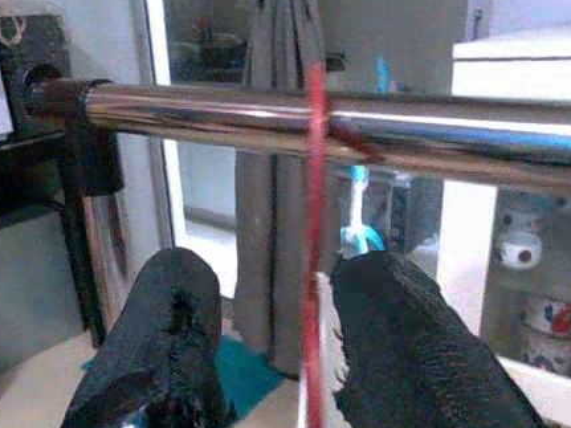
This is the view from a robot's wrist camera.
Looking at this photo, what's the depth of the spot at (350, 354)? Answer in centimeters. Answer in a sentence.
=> It's roughly 8.9 centimetres from the lens.
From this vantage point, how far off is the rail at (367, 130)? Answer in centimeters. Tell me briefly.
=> Around 15.8 centimetres.
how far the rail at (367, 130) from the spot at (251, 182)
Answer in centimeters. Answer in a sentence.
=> It comes to 98.5 centimetres.
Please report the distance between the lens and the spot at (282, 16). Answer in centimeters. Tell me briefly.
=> Approximately 103.6 centimetres.
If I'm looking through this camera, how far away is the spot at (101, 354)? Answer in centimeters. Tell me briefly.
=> Somewhere near 6.8 centimetres.
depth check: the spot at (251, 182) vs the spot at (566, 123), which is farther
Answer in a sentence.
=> I think the spot at (251, 182).
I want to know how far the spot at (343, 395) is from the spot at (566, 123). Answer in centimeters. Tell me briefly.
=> Close to 9.1 centimetres.
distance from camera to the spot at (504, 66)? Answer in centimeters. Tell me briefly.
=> 60.5 centimetres from the camera.
